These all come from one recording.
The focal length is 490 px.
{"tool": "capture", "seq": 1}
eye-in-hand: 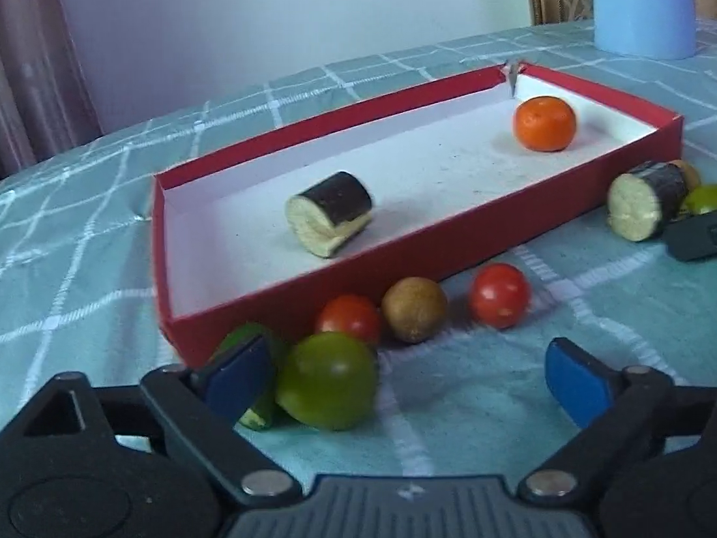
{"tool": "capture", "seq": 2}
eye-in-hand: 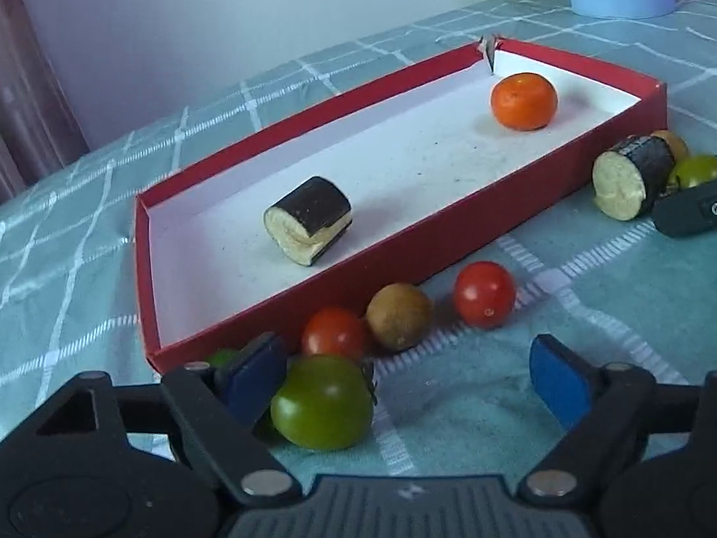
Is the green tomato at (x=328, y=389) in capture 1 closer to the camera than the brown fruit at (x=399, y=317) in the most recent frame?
Yes.
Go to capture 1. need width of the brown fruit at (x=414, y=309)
2.6 centimeters.
